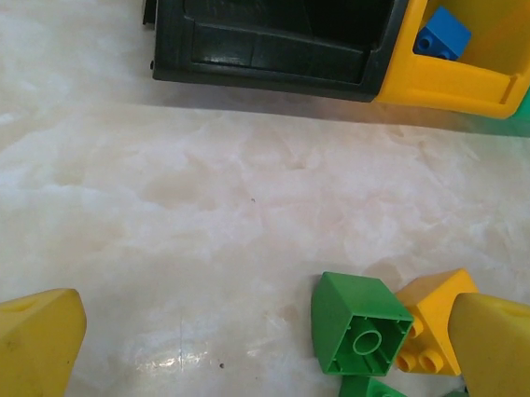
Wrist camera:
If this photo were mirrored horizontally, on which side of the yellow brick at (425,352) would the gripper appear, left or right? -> Right
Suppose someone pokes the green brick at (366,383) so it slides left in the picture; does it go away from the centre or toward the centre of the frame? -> Toward the centre
